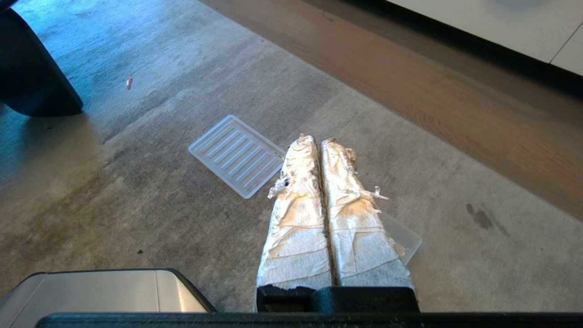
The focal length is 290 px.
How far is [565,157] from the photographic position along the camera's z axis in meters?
0.816

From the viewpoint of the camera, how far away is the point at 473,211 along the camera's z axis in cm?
74.0

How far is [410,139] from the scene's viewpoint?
873 millimetres

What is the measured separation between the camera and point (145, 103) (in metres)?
1.031

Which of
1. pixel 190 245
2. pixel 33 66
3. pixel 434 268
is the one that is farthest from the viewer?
pixel 33 66

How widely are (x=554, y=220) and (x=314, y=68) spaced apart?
834 mm

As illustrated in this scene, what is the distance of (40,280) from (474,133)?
3.522ft

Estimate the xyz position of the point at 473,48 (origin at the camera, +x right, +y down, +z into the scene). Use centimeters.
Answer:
(68.8, -44.2, 108.7)

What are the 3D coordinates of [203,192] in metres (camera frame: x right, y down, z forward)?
(-0.246, 0.073, 0.820)

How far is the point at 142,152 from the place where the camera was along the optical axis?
910 mm

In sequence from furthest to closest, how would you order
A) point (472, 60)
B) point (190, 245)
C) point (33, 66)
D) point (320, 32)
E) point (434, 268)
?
point (320, 32)
point (472, 60)
point (33, 66)
point (190, 245)
point (434, 268)

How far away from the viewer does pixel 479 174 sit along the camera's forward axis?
0.795m

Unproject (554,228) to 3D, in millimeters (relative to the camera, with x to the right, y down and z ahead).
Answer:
(647, 153, 705)

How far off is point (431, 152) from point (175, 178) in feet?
2.455

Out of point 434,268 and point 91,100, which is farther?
point 91,100

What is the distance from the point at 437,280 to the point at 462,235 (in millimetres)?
135

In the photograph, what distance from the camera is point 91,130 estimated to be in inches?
38.45

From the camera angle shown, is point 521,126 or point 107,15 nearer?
point 521,126

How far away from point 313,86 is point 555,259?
810 mm

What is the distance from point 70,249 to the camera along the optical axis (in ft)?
2.477

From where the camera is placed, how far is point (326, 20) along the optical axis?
1243 mm

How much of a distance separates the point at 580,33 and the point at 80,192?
4.789 ft
